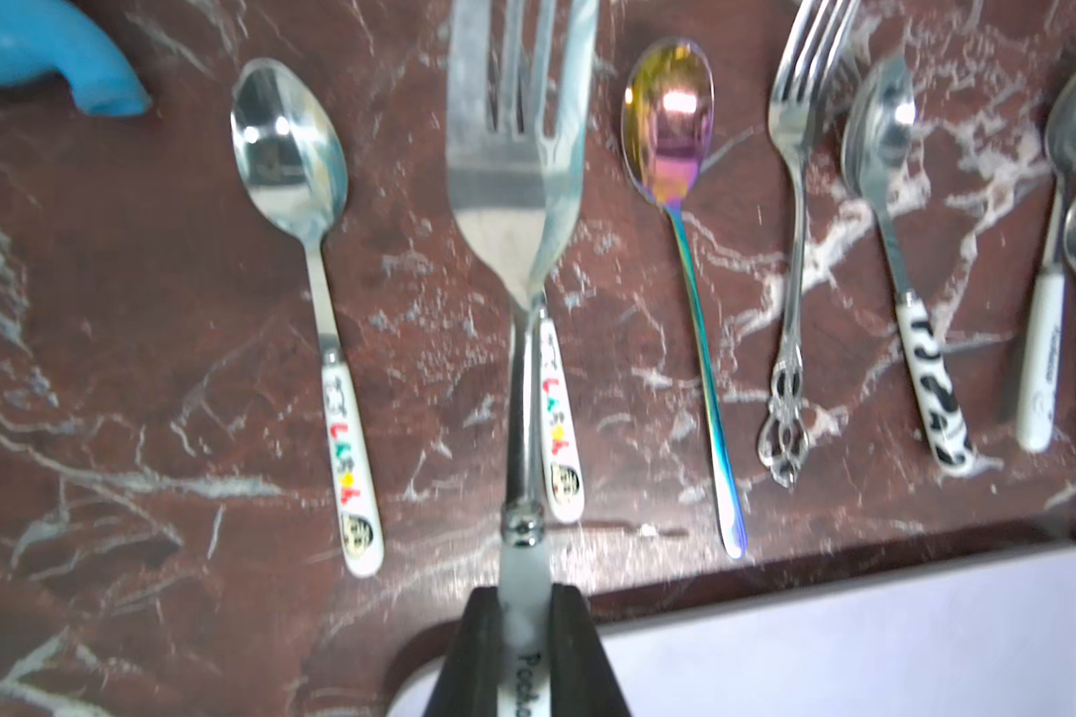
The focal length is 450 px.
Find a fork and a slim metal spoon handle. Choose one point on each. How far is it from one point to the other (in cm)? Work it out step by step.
Fork: at (823, 22), depth ≈ 19.2 cm
Slim metal spoon handle: at (725, 486), depth ≈ 21.0 cm
Difference in the image plane ≈ 19.4 cm
Depth difference = 21.0 - 19.2 = 1.8 cm
Total distance = sqrt(difference in the image plane^2 + depth difference^2) = sqrt(19.4^2 + 1.8^2) = 19.5 cm
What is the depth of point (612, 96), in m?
0.188
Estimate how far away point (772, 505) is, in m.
0.217
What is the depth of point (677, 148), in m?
0.178
